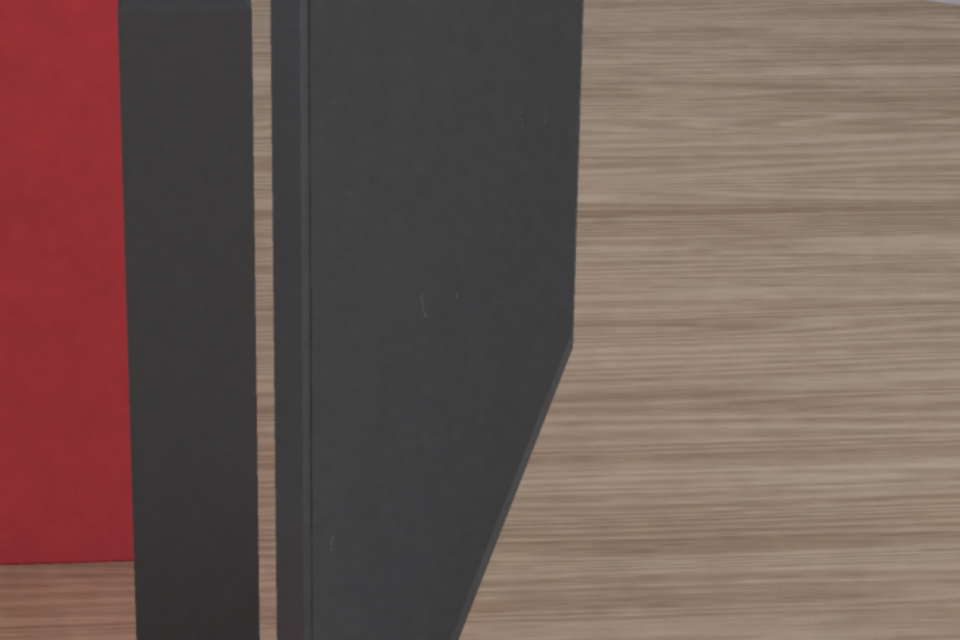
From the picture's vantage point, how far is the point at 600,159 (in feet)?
12.823

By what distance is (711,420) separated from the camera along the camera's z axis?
314.6cm

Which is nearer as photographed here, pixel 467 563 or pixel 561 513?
pixel 467 563

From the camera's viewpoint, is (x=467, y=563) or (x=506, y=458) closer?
(x=467, y=563)

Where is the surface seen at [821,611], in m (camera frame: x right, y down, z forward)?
(0.313, 0.267, 2.754)

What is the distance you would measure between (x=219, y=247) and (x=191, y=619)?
27.8cm

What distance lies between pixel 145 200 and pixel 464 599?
879 millimetres

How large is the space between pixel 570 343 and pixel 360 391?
0.492m

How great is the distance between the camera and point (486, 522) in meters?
1.179

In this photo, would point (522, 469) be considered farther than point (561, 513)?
No

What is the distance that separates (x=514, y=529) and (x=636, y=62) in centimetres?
152.4

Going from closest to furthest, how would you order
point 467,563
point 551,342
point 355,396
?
point 355,396 → point 467,563 → point 551,342

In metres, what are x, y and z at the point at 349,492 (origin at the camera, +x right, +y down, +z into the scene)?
(-0.039, 0.052, 0.903)

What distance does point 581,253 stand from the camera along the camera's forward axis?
11.783ft

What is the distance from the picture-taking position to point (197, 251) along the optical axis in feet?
6.527

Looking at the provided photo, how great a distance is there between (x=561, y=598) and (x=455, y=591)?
1.662 m

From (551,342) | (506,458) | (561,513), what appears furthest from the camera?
(561,513)

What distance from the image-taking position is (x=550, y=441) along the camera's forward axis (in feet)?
10.140

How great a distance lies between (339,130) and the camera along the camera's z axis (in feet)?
2.775

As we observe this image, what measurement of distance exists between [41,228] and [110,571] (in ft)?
1.119

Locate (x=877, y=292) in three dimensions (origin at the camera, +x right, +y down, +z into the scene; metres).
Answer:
(0.461, -0.032, 3.491)

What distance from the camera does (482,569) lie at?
1182 mm

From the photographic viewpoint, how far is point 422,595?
3.432 ft
